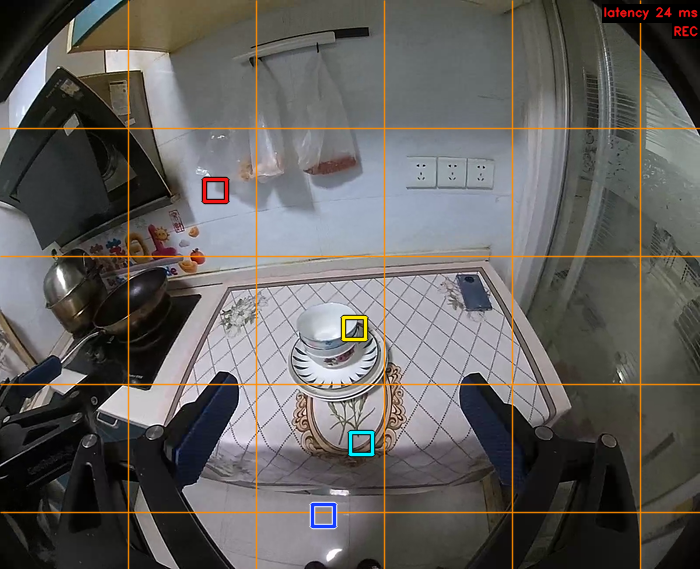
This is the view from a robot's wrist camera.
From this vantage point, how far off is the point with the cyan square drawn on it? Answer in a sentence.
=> I'd say 0.423 m.
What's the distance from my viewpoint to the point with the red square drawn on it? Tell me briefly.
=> 0.685 m or so.
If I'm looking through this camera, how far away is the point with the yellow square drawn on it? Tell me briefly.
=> Looks like 0.486 m.
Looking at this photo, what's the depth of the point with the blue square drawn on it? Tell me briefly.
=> About 0.864 m from the camera.
